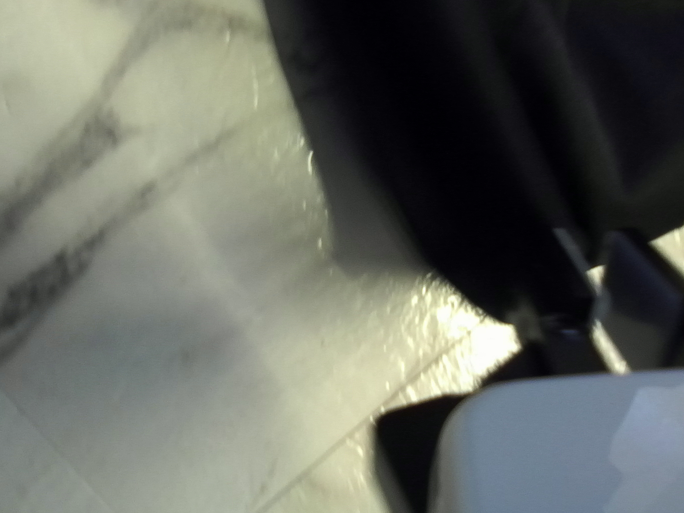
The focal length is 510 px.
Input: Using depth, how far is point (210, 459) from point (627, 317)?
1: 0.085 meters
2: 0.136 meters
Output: 2
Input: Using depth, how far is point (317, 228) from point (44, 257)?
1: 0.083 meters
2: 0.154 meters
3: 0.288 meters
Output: 1
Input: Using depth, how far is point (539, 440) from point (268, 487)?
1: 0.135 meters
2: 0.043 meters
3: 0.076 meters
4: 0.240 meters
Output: 1
